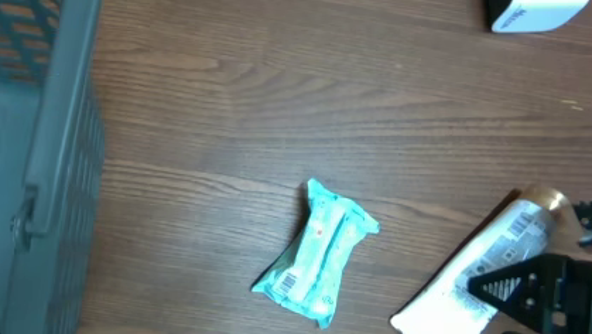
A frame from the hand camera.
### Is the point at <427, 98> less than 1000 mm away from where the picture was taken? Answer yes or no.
yes

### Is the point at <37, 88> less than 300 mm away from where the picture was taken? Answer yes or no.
no

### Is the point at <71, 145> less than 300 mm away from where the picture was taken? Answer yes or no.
yes

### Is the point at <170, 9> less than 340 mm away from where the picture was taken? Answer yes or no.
no

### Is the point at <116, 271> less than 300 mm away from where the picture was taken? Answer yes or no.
no

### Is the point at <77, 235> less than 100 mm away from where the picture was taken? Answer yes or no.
no

